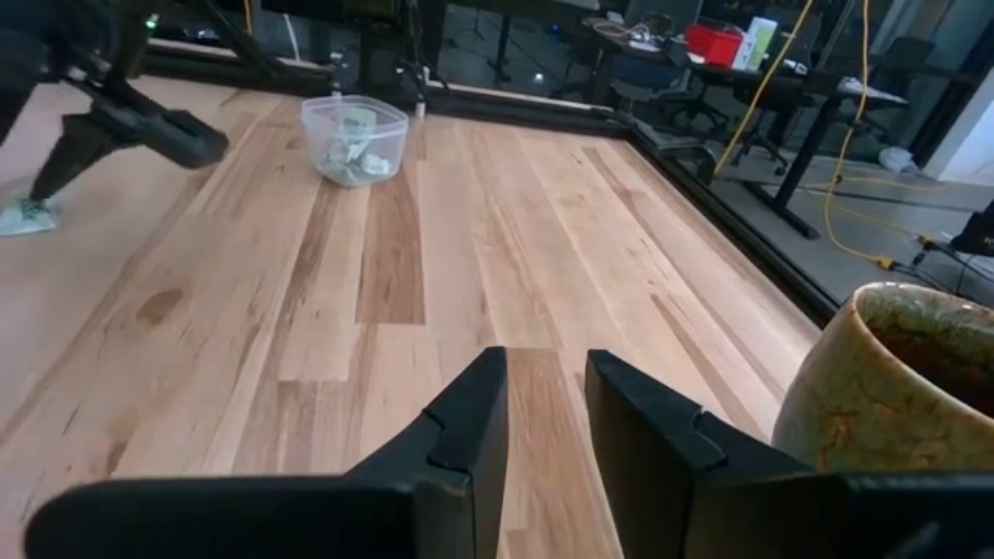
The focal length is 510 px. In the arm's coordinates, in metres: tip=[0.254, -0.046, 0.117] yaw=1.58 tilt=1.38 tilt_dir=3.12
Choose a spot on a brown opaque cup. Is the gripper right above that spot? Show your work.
Brown opaque cup: at (889, 402)
Going straight down, the gripper lands: below the picture
Error right in the picture ≈ 0.132 m
Error up in the picture ≈ 0.046 m
Picture right, in the arm's axes = (cos(yaw), sin(yaw)) = (cos(1.58), sin(1.58)) = (-0.009, 1.000)
Picture up, in the arm's axes = (-sin(yaw), cos(yaw)) = (-1.000, -0.009)
Move = error right · picture right + error up · picture up = 0.132 · (-0.009, 1.000) + 0.046 · (-1.000, -0.009) = (-0.047, 0.132) m
Goal = tip + move = (0.254, -0.046) + (-0.047, 0.132) = (0.207, 0.086) m
Length of the move = √((-0.047)² + 0.132²) = 0.140 m
Lined up (within 0.02 m)? 0.140 ≥ 0.02, so no
